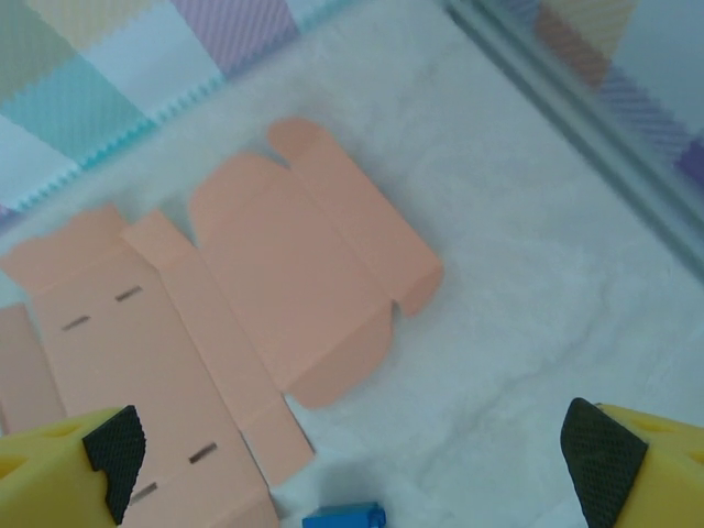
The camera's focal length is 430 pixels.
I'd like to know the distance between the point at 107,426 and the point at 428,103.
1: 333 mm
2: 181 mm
1: 333 mm
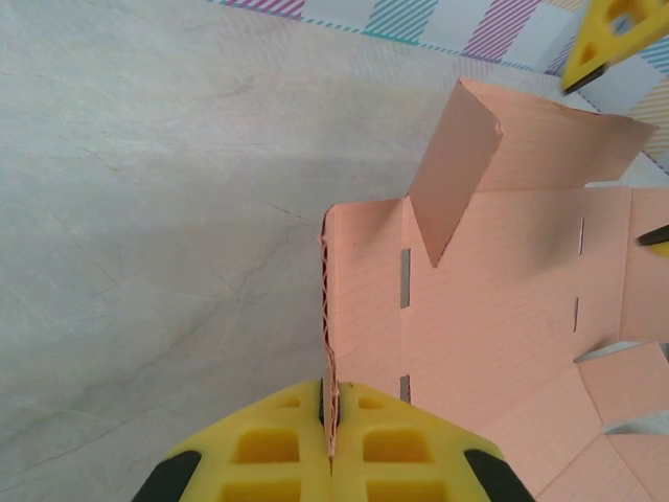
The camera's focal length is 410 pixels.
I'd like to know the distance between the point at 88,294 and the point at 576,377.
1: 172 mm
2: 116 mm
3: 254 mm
3: 254 mm
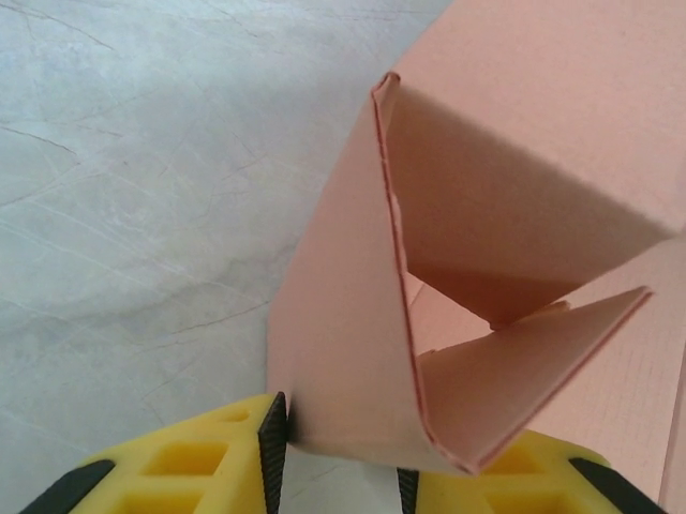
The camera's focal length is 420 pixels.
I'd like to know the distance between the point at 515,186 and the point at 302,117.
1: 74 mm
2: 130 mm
2: 130 mm
